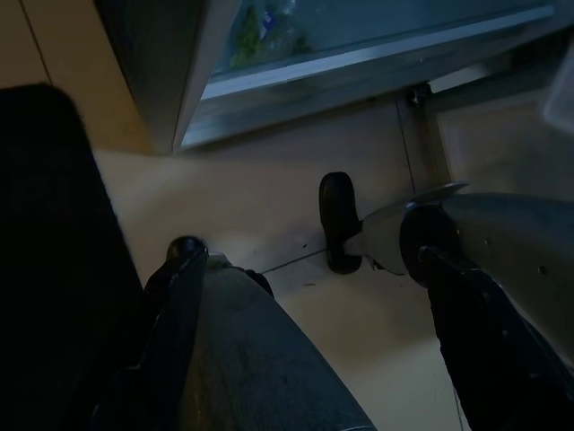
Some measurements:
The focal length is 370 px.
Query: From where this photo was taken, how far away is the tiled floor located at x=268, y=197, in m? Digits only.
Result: 0.625
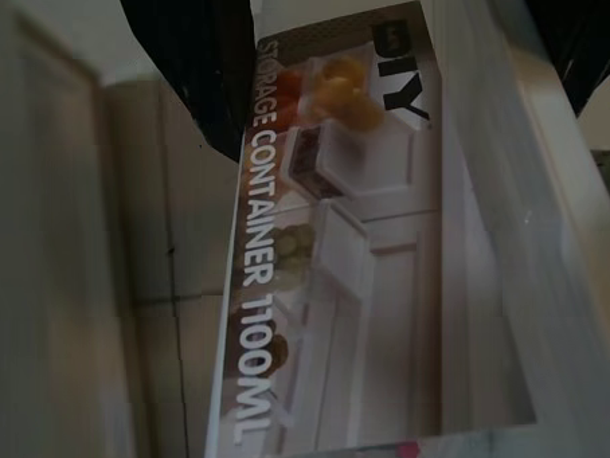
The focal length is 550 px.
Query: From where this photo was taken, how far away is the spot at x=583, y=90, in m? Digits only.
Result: 0.085
